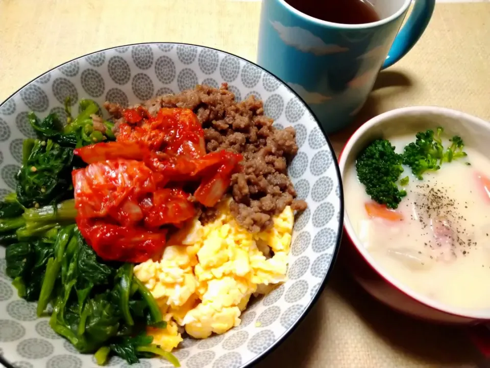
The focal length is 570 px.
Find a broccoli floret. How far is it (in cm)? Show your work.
Pixel: (381, 173)
Endpoints: (373, 141), (390, 207)
Size in the image = sqrt((390 - 373)**2 + (207 - 141)**2) = 68 px
Real size ~ 3.7 cm
Distance = focal length * real size / size in the image = 570 * 3.7 / 68 = 31.0 cm
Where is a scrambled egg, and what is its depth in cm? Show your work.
Pixel: (214, 275)
Endpoints: (148, 331), (293, 220)
Size in the image = sqrt((293 - 148)**2 + (331 - 220)**2) = 183 px
Real size ~ 8.9 cm
Distance = focal length * real size / size in the image = 570 * 8.9 / 183 = 27.7 cm
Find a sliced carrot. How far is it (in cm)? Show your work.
Pixel: (382, 212)
Endpoints: (364, 206), (402, 219)
Size in the image = sqrt((402 - 364)**2 + (219 - 206)**2) = 40 px
Real size ~ 2.2 cm
Distance = focal length * real size / size in the image = 570 * 2.2 / 40 = 31.4 cm
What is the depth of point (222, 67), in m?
0.316
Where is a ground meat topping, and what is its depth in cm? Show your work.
Pixel: (245, 140)
Endpoints: (184, 91), (298, 210)
Size in the image = sqrt((298 - 184)**2 + (210 - 91)**2) = 165 px
Real size ~ 8.7 cm
Distance = focal length * real size / size in the image = 570 * 8.7 / 165 = 30.1 cm
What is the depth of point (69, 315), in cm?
26.9
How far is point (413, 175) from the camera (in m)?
0.320
